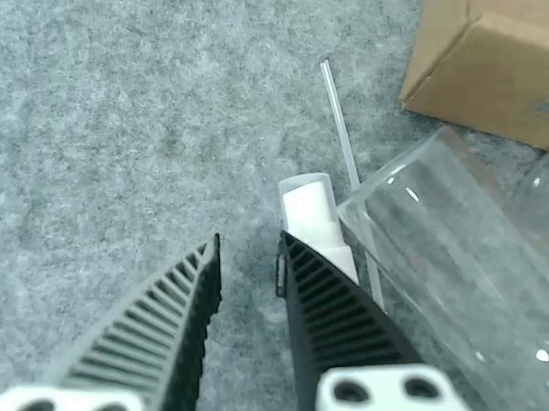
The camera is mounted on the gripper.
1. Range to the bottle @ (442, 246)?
14.2 cm
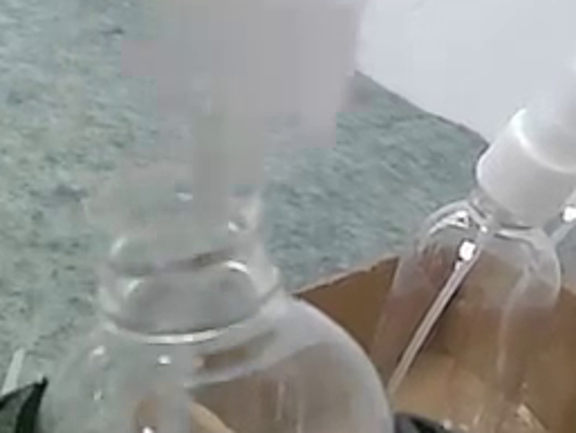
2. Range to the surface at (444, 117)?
57.2 cm
